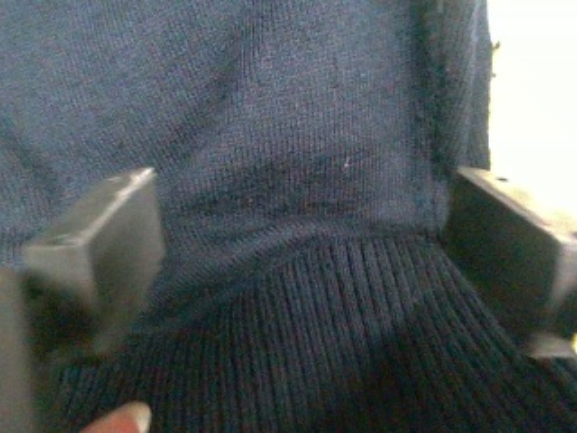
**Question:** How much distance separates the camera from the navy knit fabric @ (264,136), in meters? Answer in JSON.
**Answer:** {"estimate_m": 0.109}

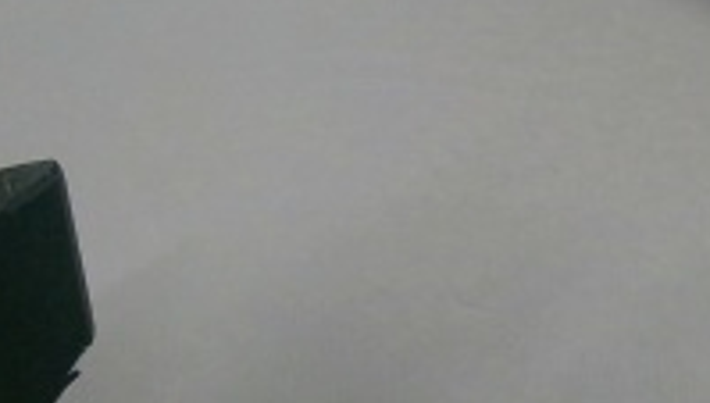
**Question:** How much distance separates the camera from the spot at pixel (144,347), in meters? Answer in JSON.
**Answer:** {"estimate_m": 0.130}

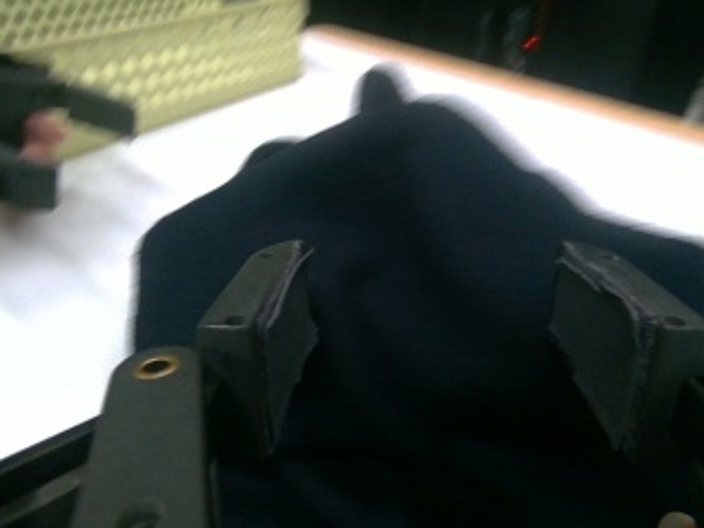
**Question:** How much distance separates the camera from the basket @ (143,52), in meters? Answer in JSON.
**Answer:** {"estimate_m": 0.382}

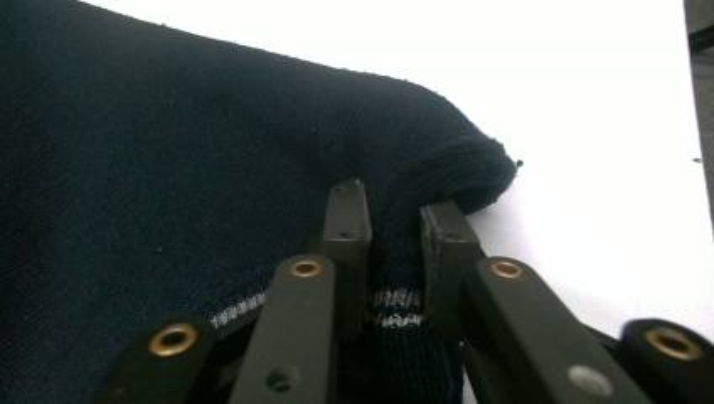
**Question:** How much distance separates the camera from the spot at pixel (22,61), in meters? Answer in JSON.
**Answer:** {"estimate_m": 0.154}

